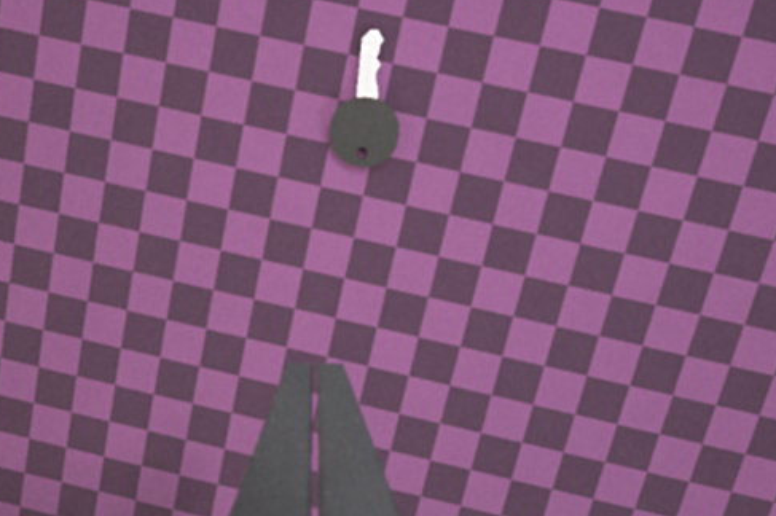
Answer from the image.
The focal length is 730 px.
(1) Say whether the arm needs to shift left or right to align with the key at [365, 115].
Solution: right
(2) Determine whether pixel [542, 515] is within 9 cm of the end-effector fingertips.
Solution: no
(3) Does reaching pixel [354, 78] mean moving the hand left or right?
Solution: right
